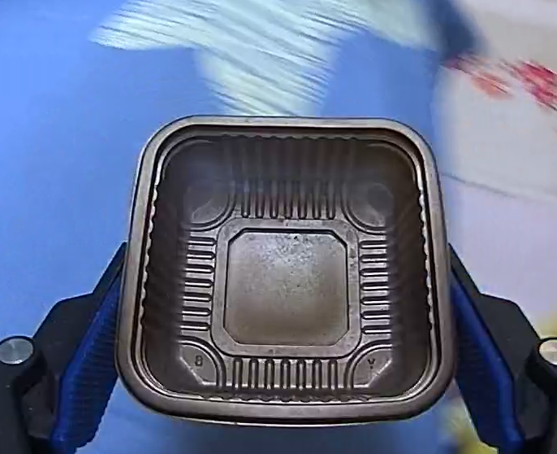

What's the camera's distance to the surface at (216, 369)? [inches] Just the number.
3.7
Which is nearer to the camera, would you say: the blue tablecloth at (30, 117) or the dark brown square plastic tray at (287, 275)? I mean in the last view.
dark brown square plastic tray
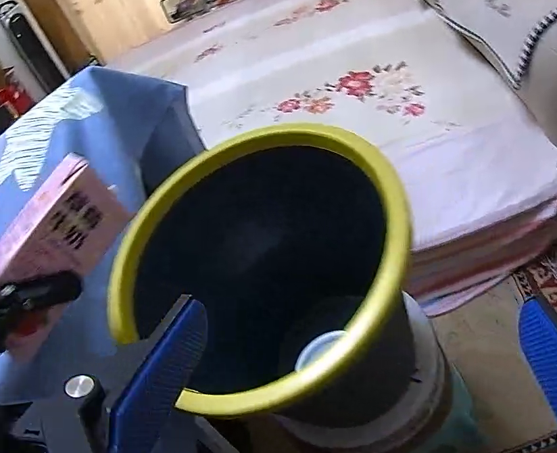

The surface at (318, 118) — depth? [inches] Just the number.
43.5
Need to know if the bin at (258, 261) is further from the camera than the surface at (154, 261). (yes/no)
yes
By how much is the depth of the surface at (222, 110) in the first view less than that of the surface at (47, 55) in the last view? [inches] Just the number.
76.1
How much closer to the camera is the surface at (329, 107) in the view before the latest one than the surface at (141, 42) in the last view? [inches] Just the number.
94.9
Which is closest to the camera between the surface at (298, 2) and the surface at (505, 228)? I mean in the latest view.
surface at (505, 228)
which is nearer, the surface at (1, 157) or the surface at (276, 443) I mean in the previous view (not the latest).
surface at (276, 443)
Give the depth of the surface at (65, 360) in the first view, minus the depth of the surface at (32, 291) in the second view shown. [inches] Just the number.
-4.7
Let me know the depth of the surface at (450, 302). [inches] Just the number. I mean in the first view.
3.6
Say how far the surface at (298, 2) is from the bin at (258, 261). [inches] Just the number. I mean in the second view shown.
67.1
